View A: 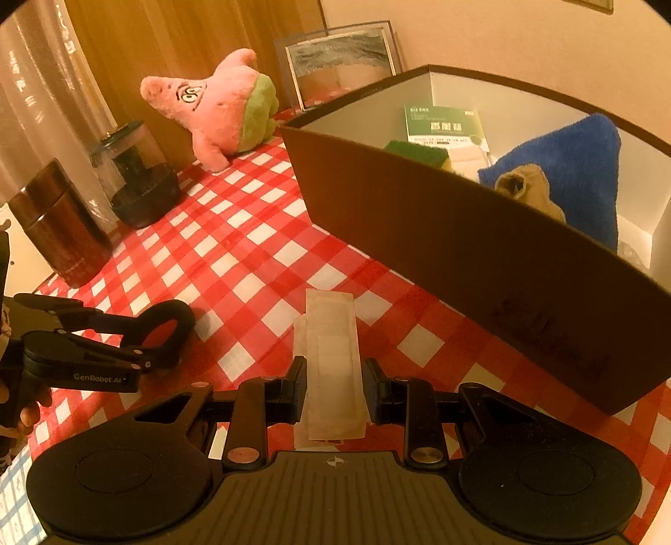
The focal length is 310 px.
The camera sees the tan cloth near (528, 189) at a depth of 193 millimeters.
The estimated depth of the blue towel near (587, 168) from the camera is 176 millimeters.
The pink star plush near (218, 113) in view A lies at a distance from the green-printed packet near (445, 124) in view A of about 337 millimeters.
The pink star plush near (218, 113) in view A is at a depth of 412 millimeters.
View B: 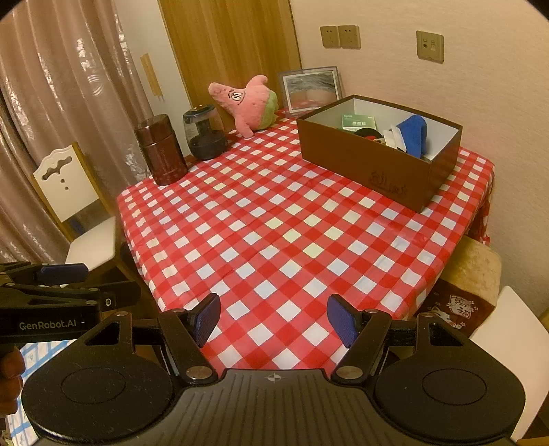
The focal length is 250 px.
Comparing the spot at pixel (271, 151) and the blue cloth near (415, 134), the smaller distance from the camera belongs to the blue cloth near (415, 134).
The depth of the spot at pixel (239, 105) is 747 millimeters.
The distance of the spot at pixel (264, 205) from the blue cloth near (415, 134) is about 382 millimeters.
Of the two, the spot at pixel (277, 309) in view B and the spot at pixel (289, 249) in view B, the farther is the spot at pixel (289, 249) in view B.
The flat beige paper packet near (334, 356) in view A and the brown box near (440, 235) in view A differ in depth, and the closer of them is the flat beige paper packet.
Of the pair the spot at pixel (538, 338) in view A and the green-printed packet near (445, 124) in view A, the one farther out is the green-printed packet near (445, 124) in view A.
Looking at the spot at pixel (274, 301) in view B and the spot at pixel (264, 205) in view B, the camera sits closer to the spot at pixel (274, 301) in view B.
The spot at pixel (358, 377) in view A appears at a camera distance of 141 millimeters.
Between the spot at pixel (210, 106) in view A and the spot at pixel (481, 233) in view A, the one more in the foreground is the spot at pixel (481, 233) in view A.
